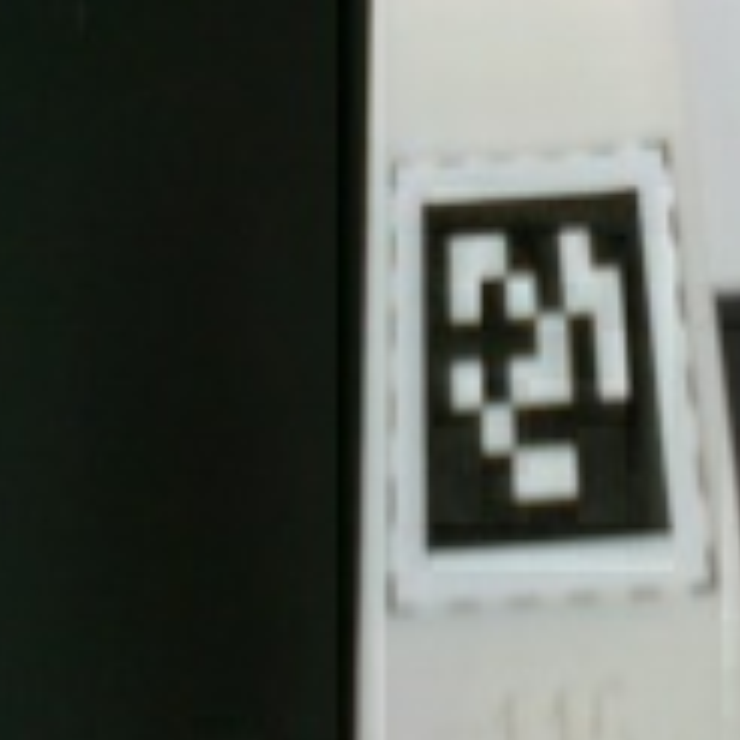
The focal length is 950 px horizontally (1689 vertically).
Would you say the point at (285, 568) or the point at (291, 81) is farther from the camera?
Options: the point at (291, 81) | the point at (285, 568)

the point at (291, 81)

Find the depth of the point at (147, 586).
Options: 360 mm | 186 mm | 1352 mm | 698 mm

186 mm

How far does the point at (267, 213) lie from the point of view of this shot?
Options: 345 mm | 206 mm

206 mm

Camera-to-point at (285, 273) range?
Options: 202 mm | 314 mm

202 mm

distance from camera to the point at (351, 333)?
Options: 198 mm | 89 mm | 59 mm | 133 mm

198 mm

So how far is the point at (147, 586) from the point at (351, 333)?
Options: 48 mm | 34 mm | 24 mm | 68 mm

48 mm

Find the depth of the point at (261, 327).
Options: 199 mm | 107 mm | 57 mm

199 mm

